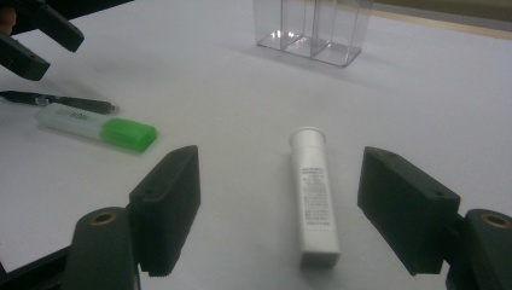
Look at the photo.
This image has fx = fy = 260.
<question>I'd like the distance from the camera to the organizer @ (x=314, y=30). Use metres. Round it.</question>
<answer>~0.29 metres.</answer>
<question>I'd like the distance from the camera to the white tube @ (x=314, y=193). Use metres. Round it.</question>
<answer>~0.15 metres.</answer>
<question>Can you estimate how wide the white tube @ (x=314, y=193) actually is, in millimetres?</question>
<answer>~21 millimetres.</answer>
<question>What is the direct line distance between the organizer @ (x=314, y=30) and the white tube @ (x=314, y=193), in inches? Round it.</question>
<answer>~8 inches.</answer>
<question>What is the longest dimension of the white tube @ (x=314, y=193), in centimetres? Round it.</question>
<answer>~9 centimetres.</answer>
